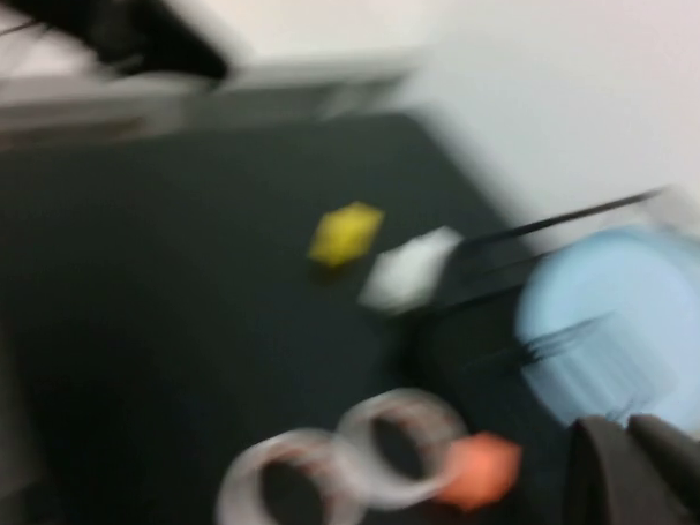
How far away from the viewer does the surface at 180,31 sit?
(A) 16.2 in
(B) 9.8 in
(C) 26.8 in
(A) 16.2 in
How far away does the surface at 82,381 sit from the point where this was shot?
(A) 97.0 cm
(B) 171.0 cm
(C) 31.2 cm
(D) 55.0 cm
(D) 55.0 cm
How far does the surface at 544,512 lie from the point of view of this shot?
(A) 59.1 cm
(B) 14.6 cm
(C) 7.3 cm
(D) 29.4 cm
(A) 59.1 cm
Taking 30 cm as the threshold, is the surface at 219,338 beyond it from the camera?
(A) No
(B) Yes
(B) Yes
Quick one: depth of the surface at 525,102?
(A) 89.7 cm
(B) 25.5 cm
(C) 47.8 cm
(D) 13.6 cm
(A) 89.7 cm
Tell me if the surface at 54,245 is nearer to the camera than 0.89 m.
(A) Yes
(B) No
(A) Yes
